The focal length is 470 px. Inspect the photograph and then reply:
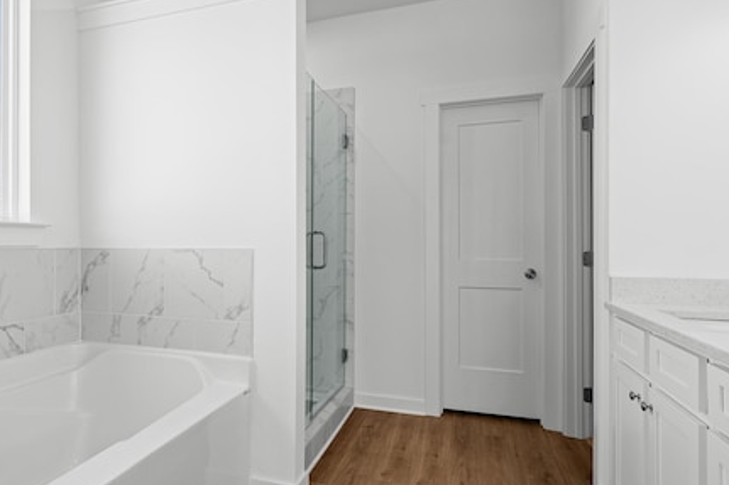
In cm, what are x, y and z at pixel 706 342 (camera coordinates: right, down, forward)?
(83, 25, 129)

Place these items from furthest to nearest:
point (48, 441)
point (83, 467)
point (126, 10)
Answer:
point (126, 10)
point (48, 441)
point (83, 467)

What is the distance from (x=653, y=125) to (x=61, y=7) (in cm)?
268

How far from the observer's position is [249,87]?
2008 millimetres

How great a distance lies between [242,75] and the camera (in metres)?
2.01

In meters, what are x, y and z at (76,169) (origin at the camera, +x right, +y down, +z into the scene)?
(-1.49, -0.37, 2.21)

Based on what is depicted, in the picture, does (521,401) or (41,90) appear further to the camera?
(521,401)

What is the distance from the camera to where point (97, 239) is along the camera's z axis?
220cm

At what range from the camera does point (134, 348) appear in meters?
2.10

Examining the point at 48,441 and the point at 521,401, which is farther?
the point at 521,401

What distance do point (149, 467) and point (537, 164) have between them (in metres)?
2.68

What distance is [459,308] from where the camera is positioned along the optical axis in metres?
3.18

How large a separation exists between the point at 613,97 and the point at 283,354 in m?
1.67

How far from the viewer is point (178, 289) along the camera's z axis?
209 centimetres

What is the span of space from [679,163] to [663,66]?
0.37m

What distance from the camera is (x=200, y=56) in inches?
81.0

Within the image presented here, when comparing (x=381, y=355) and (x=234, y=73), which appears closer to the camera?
(x=234, y=73)

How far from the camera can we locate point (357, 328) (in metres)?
3.22

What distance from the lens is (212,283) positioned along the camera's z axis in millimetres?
2050

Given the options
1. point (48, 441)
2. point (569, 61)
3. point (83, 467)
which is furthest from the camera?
point (569, 61)

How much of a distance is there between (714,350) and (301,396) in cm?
144

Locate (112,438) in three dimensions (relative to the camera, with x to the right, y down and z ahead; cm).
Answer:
(-114, 88, 194)

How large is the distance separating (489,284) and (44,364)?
2559mm
